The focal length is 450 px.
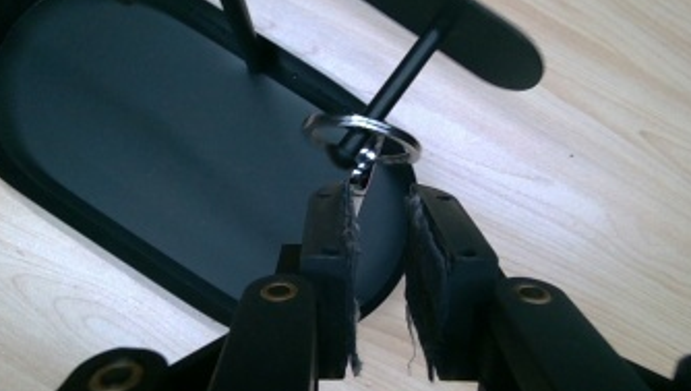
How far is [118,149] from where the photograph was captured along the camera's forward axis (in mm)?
288

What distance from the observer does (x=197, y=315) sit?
28.0cm

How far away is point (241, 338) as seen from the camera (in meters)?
0.06

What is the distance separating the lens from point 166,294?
28.1cm

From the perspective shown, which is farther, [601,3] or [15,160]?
[601,3]

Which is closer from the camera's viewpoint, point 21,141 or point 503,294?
point 503,294

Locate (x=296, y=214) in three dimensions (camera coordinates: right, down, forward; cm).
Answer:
(-3.1, 1.2, 28.9)

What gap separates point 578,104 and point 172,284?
293 mm

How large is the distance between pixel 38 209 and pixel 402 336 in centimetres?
24.5

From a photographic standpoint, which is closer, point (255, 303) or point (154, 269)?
point (255, 303)

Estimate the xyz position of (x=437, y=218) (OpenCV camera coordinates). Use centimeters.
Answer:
(1.8, 0.4, 8.7)

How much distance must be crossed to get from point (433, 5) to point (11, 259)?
0.985 feet

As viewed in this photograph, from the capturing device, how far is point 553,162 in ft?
0.99

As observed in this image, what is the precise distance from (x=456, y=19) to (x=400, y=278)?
205 mm

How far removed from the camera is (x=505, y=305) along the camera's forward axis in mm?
70

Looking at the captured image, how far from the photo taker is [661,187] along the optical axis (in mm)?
305

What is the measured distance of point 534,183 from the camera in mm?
301
